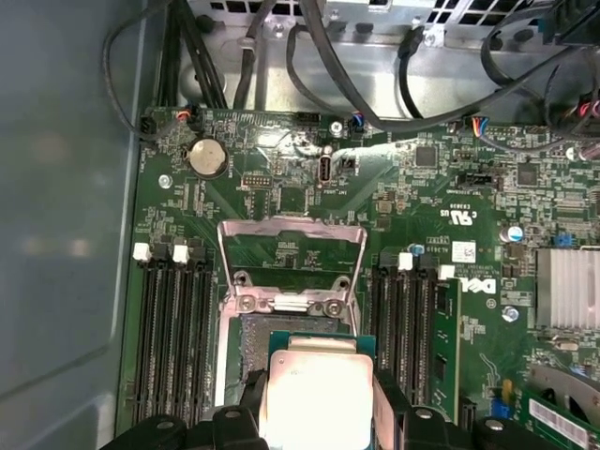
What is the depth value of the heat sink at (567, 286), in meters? 0.195 meters or so.
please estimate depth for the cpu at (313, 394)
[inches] Close to 5.8 inches.
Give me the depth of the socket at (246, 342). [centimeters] The socket at (246, 342) sits about 19.8 centimeters away.
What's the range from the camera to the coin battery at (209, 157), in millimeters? That's 204 millimeters.
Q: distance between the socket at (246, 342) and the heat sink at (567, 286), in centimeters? Estimated: 17.3 centimeters.
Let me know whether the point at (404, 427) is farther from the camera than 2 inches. yep
